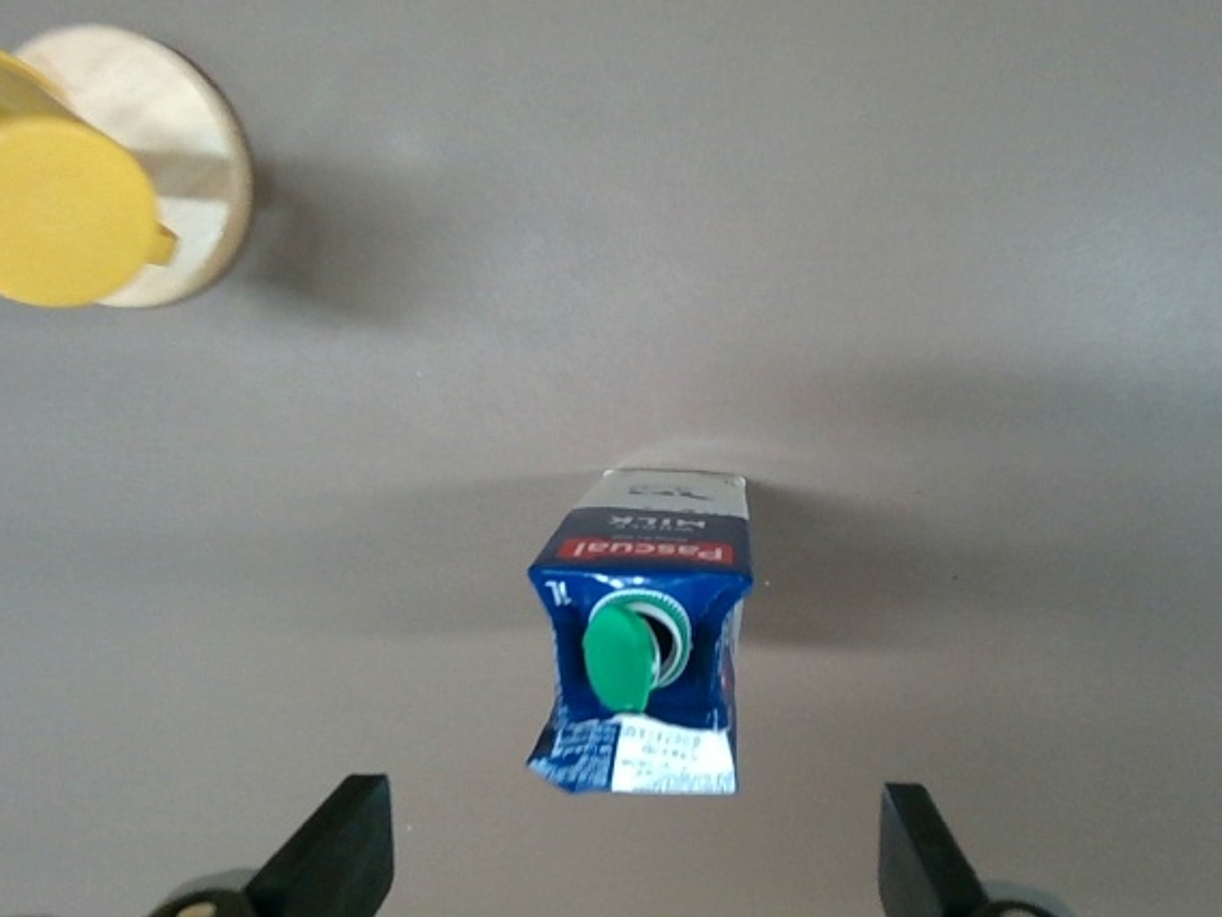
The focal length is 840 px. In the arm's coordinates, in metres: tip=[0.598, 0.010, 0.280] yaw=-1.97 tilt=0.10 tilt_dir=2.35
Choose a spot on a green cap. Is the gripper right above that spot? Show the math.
Green cap: at (619, 643)
Where the gripper would land: (667, 661)
Offset right in the picture ≈ -0.014 m
Offset up in the picture ≈ 0.009 m
Picture right, in the arm's axes = (cos(yaw), sin(yaw)) = (cos(-1.97), sin(-1.97)) = (-0.389, -0.921)
Picture up, in the arm's axes = (-sin(yaw), cos(yaw)) = (0.921, -0.389)
Move = offset right × picture right + offset up × picture up = -0.014 × (-0.389, -0.921) + 0.009 × (0.921, -0.389) = (0.014, 0.009) m
New position = tip + move = (0.598, 0.010) + (0.014, 0.009) = (0.612, 0.019) m
Distance to move = √(0.014² + 0.009²) = 0.017 m
Lined up (within 0.02 m)? 0.017 < 0.02, so yes
